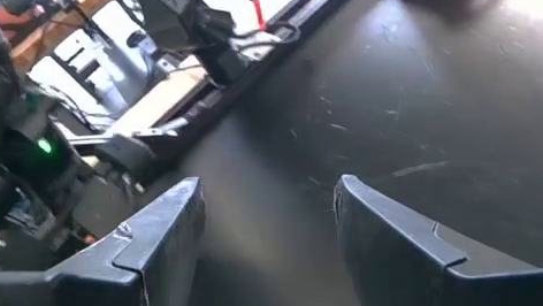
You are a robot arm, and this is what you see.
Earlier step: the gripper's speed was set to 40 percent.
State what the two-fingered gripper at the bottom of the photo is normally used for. It is used for grasping and holding objects.
Find the distance between the black worktop at (426, 89) and the camera. Use m. Leave out the unit. 0.423
the spot at pixel (284, 226) or the spot at pixel (353, 250) nearer to camera spot at pixel (353, 250)
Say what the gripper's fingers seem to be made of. Black plastic
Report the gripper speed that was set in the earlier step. 40 percent
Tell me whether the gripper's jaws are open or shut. Open
